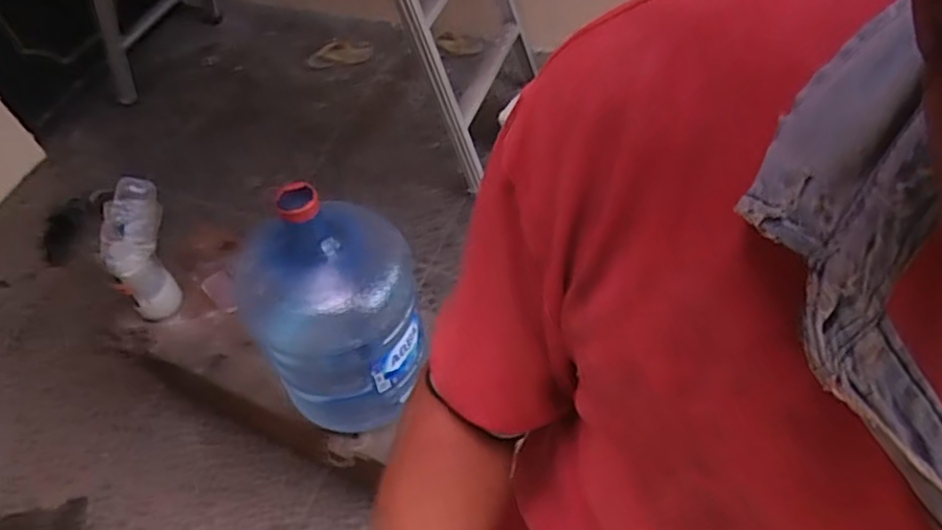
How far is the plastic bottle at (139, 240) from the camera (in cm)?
122.0
